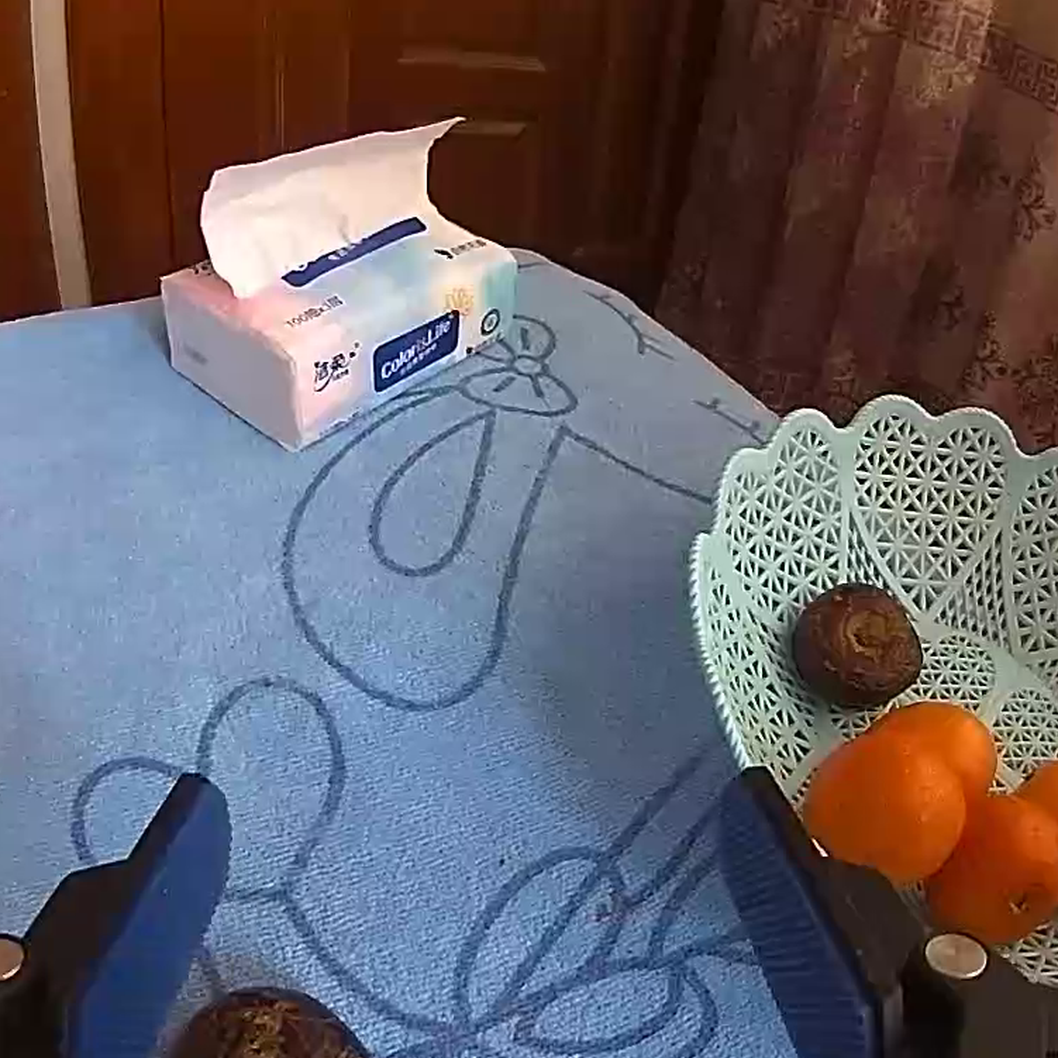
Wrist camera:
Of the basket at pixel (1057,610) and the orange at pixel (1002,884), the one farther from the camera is the basket.
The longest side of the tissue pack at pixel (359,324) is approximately 15 centimeters.
